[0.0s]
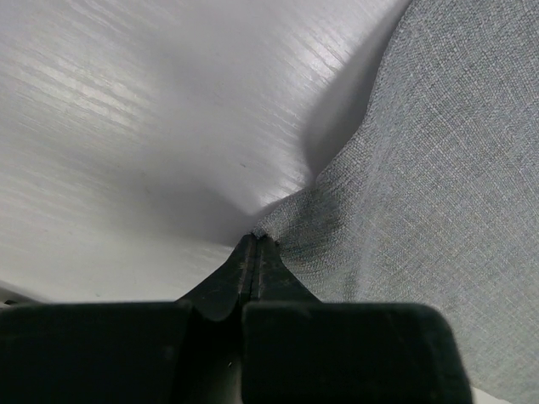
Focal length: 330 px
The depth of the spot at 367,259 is 166 millimetres.
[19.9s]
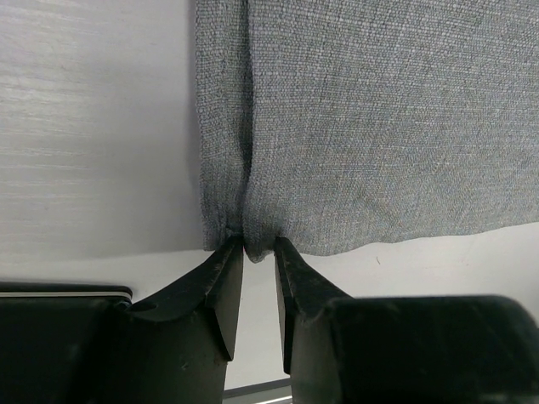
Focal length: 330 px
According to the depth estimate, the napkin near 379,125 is 131 millimetres from the camera.
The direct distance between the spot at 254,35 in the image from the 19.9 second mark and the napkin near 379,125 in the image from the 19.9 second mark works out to 61 millimetres.
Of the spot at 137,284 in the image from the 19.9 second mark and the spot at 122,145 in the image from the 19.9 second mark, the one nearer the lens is the spot at 122,145 in the image from the 19.9 second mark.
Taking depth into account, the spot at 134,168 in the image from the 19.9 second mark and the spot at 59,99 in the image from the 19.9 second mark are 30 millimetres apart.
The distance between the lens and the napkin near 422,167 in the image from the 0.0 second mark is 143 millimetres.
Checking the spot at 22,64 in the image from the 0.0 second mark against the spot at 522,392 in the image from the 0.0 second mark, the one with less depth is the spot at 22,64 in the image from the 0.0 second mark.
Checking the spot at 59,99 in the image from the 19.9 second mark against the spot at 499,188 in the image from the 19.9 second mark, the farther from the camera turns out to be the spot at 499,188 in the image from the 19.9 second mark.
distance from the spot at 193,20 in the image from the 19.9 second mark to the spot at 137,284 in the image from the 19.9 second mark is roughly 112 millimetres
